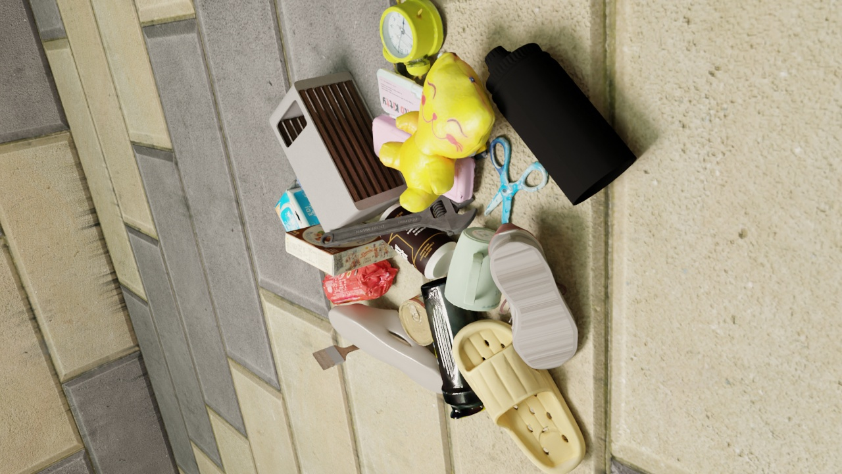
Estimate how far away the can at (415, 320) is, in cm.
105.0
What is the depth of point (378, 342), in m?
1.079
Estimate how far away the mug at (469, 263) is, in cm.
86.6
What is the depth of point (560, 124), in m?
0.659
